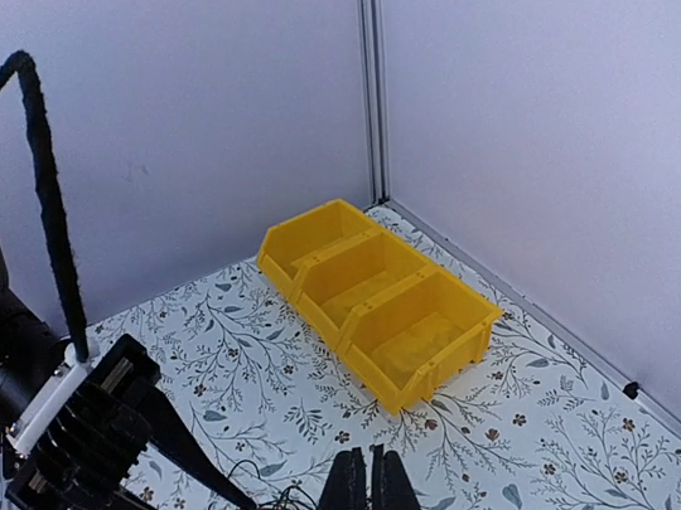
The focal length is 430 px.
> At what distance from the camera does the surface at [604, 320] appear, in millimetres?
501 mm
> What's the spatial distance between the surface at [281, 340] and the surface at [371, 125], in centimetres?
46 cm
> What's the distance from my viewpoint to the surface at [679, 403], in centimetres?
41 cm
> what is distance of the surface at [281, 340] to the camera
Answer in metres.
0.60 m
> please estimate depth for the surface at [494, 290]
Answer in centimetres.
63 cm
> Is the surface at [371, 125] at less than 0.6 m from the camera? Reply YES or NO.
NO
